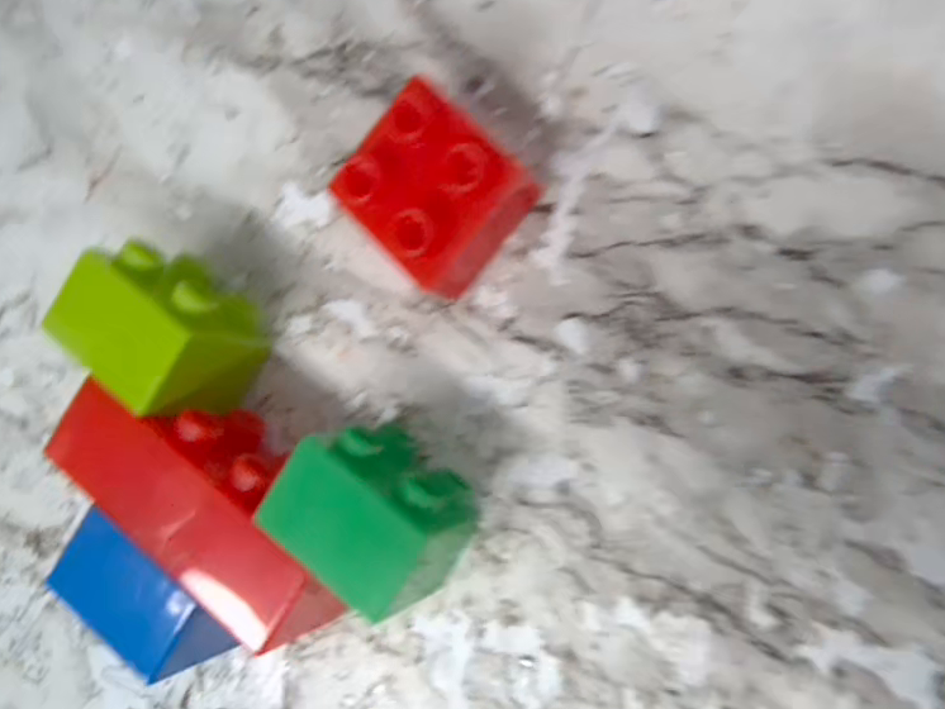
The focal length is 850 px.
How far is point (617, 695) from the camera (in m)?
0.179
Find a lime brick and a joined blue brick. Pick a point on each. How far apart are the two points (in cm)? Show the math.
Lime brick: pixel (167, 338), depth ~ 17.3 cm
Joined blue brick: pixel (117, 591), depth ~ 17.2 cm
Difference in the image plane ~ 4.9 cm
Depth difference = 17.3 - 17.2 = 0.1 cm
Distance = sqrt(difference in the image plane**2 + depth difference**2) = sqrt(4.9**2 + 0.1**2) = 4.9 cm
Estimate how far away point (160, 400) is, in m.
0.175
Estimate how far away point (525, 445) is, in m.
0.187
